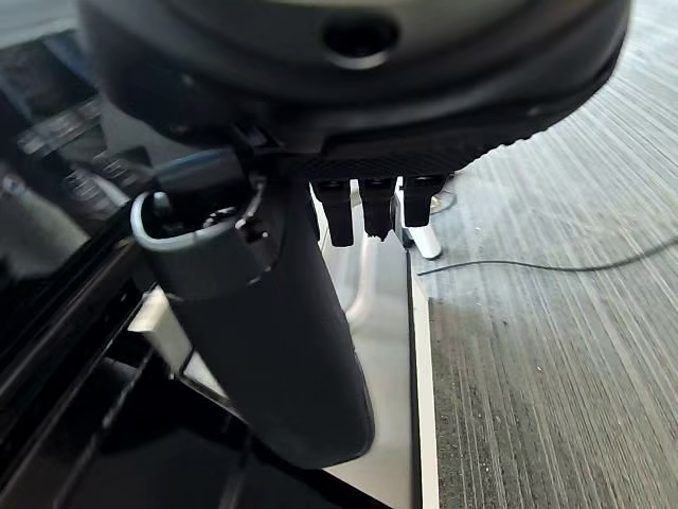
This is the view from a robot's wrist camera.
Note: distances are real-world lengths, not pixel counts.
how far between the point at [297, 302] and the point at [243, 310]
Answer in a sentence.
As the crow flies, the point at [297, 302] to the point at [243, 310] is 12 mm.
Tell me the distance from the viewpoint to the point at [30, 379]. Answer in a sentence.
The point at [30, 379] sits 165 mm from the camera.
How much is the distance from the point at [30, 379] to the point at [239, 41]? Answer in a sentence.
The real-world distance between the point at [30, 379] and the point at [239, 41] is approximately 211 mm.
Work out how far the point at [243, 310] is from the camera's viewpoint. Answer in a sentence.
The distance from the camera to the point at [243, 310] is 68 mm.
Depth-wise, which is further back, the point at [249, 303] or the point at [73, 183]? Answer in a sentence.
Between the point at [249, 303] and the point at [73, 183], the more distant from the lens is the point at [73, 183].
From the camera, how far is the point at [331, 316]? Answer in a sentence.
The estimated depth of the point at [331, 316] from the camera is 80 mm.
